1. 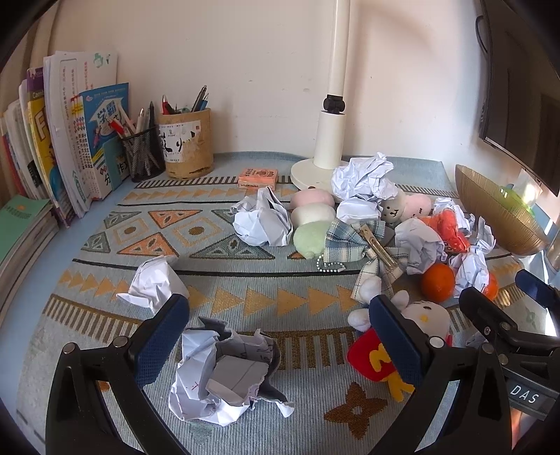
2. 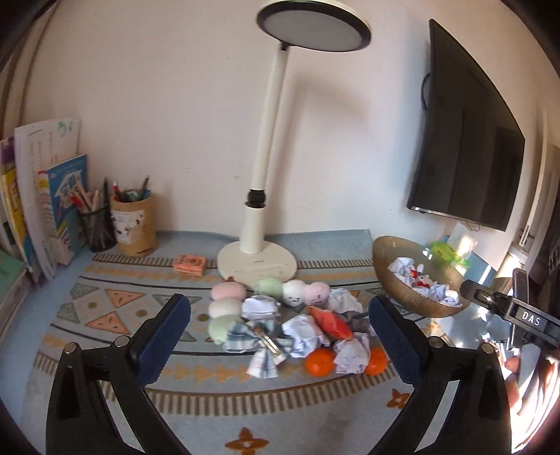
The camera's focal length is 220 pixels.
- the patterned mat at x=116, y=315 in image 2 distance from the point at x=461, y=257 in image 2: 84.4 cm
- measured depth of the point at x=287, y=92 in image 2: 37.6 cm
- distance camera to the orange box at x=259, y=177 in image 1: 31.4 cm
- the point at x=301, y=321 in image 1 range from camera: 15.9 cm
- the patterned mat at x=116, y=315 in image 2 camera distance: 24.8 cm
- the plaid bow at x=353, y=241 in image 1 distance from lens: 18.7 cm
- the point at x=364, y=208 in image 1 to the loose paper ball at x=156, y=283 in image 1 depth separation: 7.0 cm
